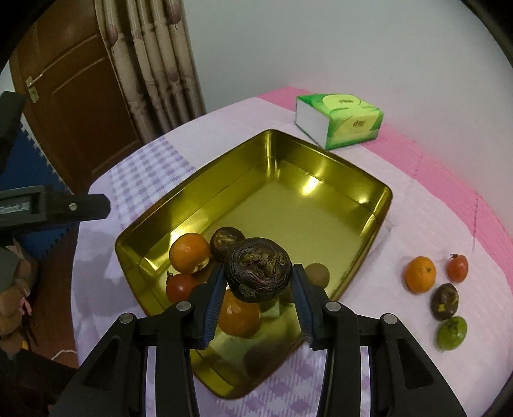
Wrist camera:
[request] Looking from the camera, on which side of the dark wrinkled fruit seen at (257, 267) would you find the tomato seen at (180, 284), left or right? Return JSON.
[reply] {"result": "left"}
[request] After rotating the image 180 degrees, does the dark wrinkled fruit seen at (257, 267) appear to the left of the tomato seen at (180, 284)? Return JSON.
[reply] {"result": "yes"}
